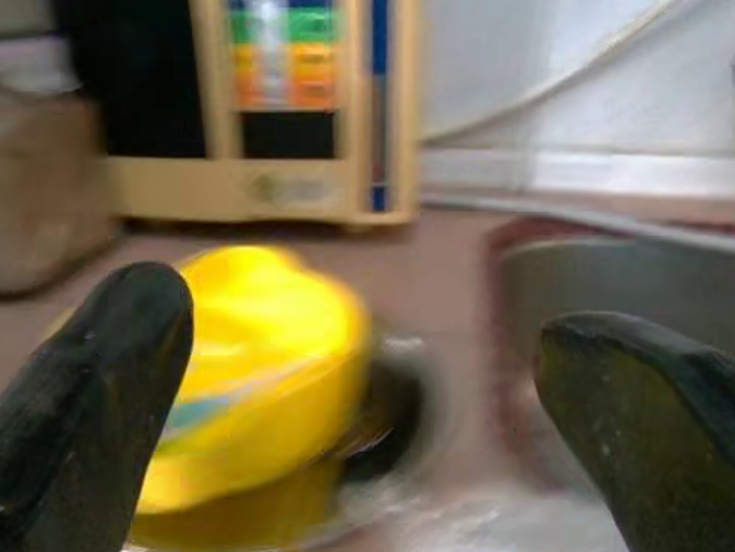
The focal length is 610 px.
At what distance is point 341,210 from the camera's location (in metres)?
0.412

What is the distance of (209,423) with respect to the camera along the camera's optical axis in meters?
0.169

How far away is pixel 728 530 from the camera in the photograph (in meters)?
0.066

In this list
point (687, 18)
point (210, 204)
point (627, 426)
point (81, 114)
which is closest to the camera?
point (627, 426)

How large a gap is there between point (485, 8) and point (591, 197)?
0.185 m

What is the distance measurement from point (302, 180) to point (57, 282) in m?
0.171

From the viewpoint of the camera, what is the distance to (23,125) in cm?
32.2

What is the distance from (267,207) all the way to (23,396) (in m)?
0.357

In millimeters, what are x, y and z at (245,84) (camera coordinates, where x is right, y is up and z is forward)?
(-78, 122, 379)

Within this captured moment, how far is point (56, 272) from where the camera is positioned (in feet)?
1.175

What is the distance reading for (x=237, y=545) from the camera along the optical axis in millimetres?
175

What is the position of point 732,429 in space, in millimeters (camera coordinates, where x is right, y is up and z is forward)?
(39, -17, 67)

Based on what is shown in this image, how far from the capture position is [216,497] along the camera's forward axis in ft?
0.595

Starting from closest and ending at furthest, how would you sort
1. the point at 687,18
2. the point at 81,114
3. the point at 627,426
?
the point at 627,426, the point at 81,114, the point at 687,18

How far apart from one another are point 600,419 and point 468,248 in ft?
1.165

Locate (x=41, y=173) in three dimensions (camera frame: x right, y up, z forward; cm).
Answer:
(-19.0, 6.0, 33.8)

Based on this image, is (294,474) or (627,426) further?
(294,474)

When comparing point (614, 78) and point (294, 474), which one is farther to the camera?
point (614, 78)

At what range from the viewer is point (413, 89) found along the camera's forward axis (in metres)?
0.385

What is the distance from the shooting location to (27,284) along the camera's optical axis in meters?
0.343

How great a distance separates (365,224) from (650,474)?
0.375 metres

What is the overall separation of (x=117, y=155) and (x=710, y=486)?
413mm

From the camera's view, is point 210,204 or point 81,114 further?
point 210,204
